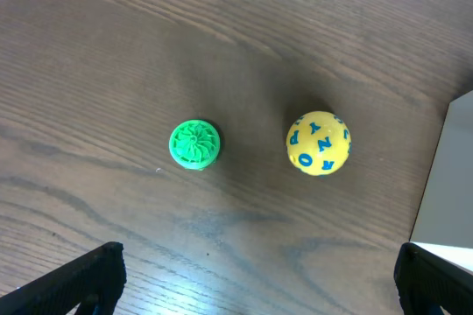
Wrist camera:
**Question:** Would a block dropped immediately to the image-left of the yellow ball crowd the space between the yellow ball and the green ridged toy?
**Answer:** yes

**Question:** To push the green ridged toy away from the yellow ball, which side of the green ridged toy does my hand go on, right or left, from the camera's view?
**Answer:** right

